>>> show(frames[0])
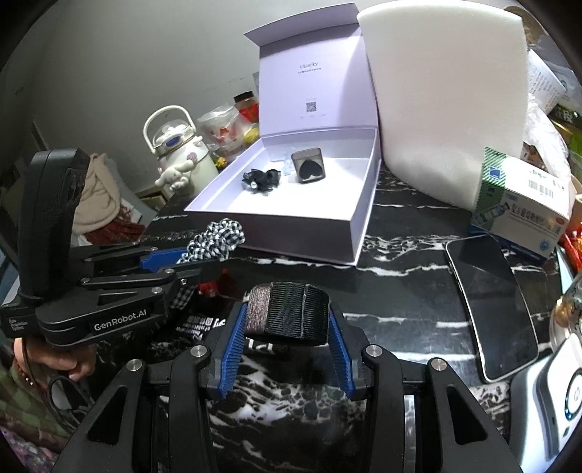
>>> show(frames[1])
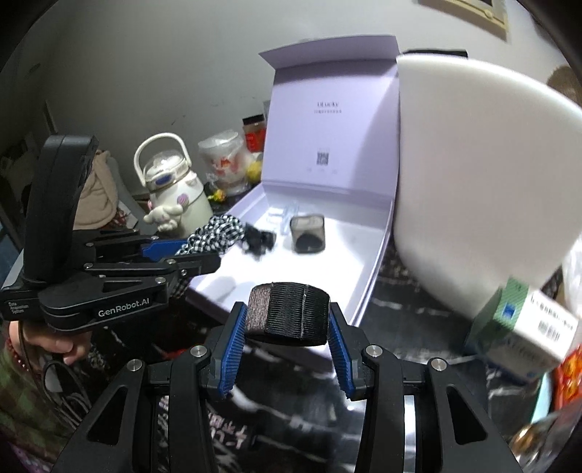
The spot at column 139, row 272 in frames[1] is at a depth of 11.9 cm.
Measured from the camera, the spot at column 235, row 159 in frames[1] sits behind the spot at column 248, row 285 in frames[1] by 15.0 cm.
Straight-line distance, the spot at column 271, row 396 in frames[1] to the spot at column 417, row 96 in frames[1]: 32.4 cm.
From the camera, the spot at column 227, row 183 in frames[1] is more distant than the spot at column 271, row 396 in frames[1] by 28.3 cm.
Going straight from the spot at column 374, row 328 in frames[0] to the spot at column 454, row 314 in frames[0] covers 7.4 cm.
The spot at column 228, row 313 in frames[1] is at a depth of 20.4 cm.
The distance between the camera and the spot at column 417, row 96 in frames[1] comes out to 15.2 cm.
